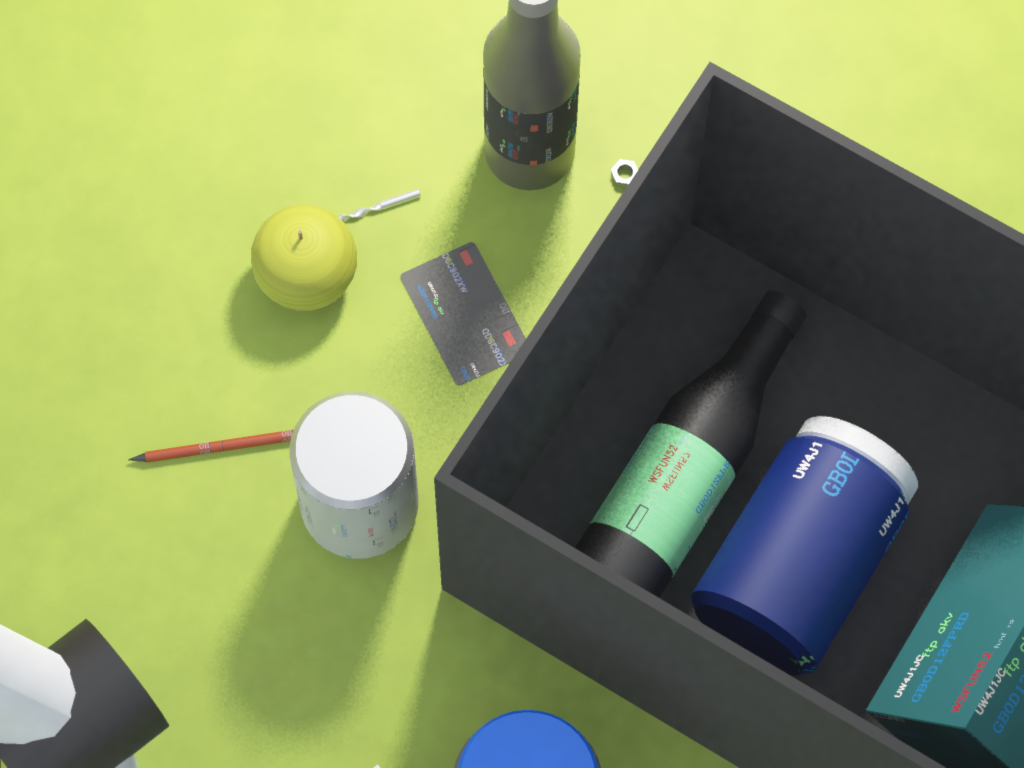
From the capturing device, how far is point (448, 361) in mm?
1846

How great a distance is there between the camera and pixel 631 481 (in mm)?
1761

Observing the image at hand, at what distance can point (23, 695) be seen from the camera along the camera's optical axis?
1.414m

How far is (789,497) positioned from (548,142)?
28.0cm

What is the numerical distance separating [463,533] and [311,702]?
18.6 centimetres

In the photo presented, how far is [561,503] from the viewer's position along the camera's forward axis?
5.941 feet

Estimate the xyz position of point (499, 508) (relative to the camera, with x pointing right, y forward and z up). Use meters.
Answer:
(-0.007, 1.582, -0.068)

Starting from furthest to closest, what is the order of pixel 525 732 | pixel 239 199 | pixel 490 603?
pixel 239 199
pixel 490 603
pixel 525 732

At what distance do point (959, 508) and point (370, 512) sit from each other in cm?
37.8

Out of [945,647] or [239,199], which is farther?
[239,199]

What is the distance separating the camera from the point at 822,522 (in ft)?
5.632

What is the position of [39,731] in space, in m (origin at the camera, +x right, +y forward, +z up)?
(-0.234, 1.429, -0.172)

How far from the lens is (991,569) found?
173.0 cm

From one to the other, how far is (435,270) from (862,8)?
1.124ft

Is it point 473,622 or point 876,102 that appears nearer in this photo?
point 473,622

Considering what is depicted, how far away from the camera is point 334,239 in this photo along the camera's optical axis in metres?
1.814

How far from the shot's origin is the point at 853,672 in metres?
1.774

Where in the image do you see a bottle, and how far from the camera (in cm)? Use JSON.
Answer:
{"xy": [531, 95], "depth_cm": 175.7}
